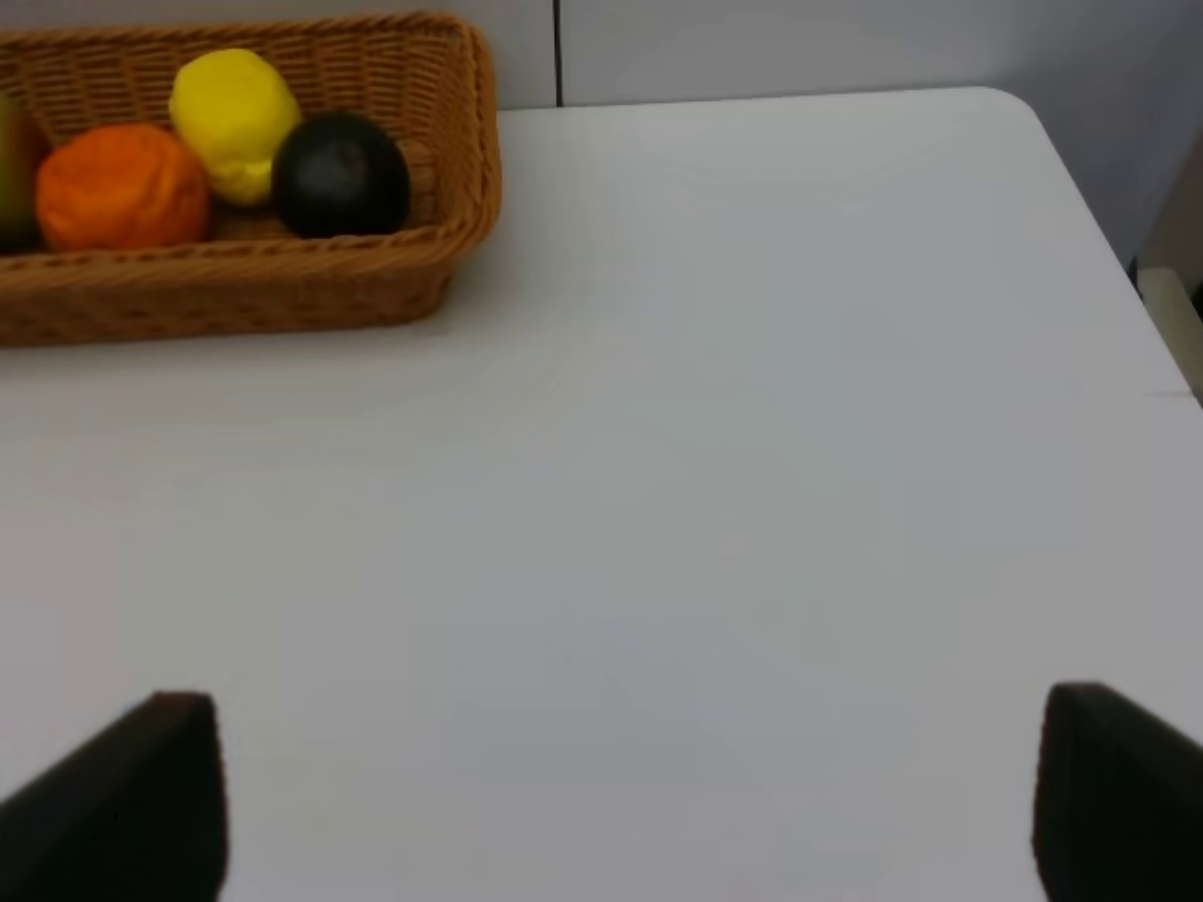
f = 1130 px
For the lemon, the width is 5 cm.
The tan basket is at a depth of 60 cm.
Along the camera's viewing axis, the lemon is 53 cm out.
